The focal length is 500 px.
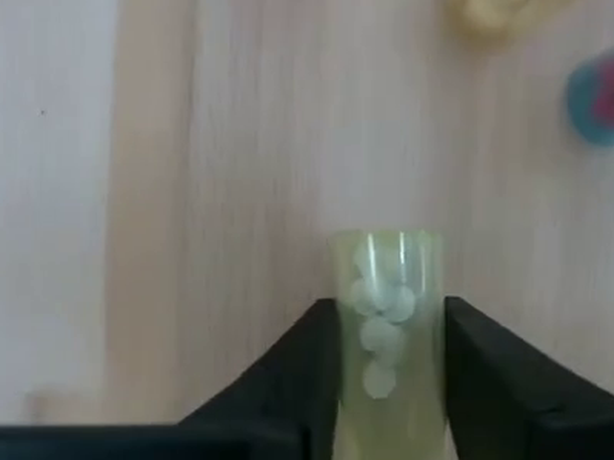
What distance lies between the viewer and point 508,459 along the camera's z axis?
2.64 inches

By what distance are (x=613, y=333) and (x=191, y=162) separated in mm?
125

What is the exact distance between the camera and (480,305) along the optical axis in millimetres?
117

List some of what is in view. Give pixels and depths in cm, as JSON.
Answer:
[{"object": "pale yellow-green vial", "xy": [390, 348], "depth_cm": 9.6}]

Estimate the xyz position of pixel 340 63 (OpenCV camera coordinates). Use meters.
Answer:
(0.008, -0.037, 0.111)

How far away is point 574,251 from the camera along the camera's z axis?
0.392 ft

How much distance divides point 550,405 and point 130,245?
0.401 ft

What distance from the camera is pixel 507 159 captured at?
0.117m

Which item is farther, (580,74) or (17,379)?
(17,379)

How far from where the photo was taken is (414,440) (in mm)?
96

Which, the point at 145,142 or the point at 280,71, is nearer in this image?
the point at 280,71

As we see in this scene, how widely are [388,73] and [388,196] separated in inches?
1.09

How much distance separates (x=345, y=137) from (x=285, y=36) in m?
0.025

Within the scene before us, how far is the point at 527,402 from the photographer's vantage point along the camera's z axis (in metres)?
0.062

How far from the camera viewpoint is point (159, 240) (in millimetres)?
150

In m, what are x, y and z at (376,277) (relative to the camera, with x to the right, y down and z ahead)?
(0.014, 0.009, 0.097)

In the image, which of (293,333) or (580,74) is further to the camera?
(580,74)

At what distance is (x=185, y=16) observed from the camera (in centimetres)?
15.0
